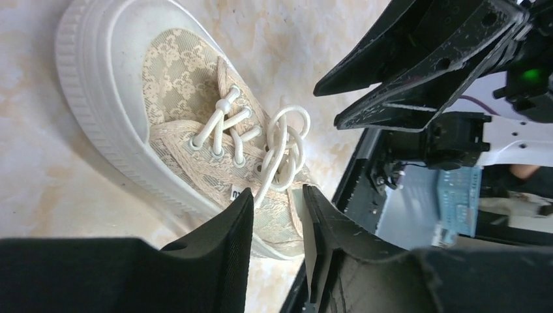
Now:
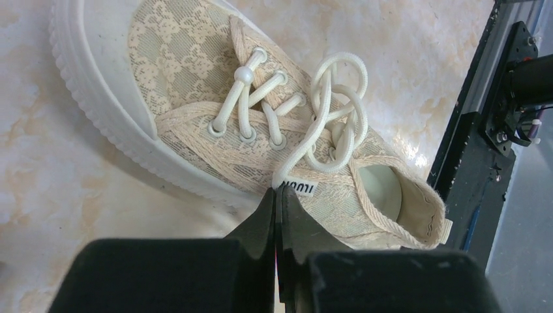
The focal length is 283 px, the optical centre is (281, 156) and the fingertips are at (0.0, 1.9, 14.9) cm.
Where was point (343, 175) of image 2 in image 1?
[282, 194]
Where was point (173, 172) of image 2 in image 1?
[148, 173]
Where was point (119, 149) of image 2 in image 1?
[94, 145]
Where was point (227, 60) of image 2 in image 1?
[206, 88]
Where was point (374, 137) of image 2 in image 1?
[304, 168]
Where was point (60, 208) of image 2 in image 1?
[18, 193]
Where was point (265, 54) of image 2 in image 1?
[239, 91]
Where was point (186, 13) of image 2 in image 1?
[187, 47]
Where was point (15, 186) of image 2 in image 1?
out of view
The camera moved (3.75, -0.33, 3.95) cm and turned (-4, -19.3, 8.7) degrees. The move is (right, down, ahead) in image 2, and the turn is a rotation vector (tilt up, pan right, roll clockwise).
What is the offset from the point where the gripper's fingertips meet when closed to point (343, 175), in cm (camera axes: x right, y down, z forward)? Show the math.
In image 1: (282, 194)
Lens distortion: small
With the camera's turn undone = (282, 194) rotated by (4, 19.3, -8.7) degrees = (385, 168)
Parallax in x = 385 - 343 = 42 px
Pixels from centre = 385 - 281 = 104 px
Depth = (focal length · move right - pixels from centre · move ahead) / parallax = (283 · 3.75 - 104 · 3.95) / 42 = (1061.25 - 410.8) / 42 = 650.45 / 42 = 15.5 cm
Right of the camera = (x - centre x) · depth / focal length = (343 - 281) · 15.5 / 283 = 3.4 cm
Down from the camera = (y - centre y) · depth / focal length = (175 - 156) · 15.5 / 283 = 1.0 cm
Offset = (right, down, depth) - fingertips = (3.4, 1.0, 15.5) - (0.0, 1.9, 14.9) = (3.4, -0.9, 0.6) cm
Between the fingers? maybe
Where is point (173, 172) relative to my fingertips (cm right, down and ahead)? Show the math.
In image 1: (148, 173)
Lens distortion: small
With the camera's turn undone = (148, 173) rotated by (4, 19.3, -8.7) degrees = (254, 164)
Parallax in x = 254 - 173 = 81 px
Pixels from centre = 254 - 281 = -27 px
Depth = (focal length · move right - pixels from centre · move ahead) / parallax = (283 · 3.75 - (-27) · 3.95) / 81 = (1061.25 - (-106.65)) / 81 = 1167.9 / 81 = 14.4 cm
Right of the camera = (x - centre x) · depth / focal length = (173 - 281) · 14.4 / 283 = -5.5 cm
Down from the camera = (y - centre y) · depth / focal length = (172 - 156) · 14.4 / 283 = 0.8 cm
Offset = (right, down, depth) - fingertips = (-5.5, 0.8, 14.4) - (0.0, 1.9, 14.9) = (-5.5, -1.1, -0.5) cm
Between the fingers? no
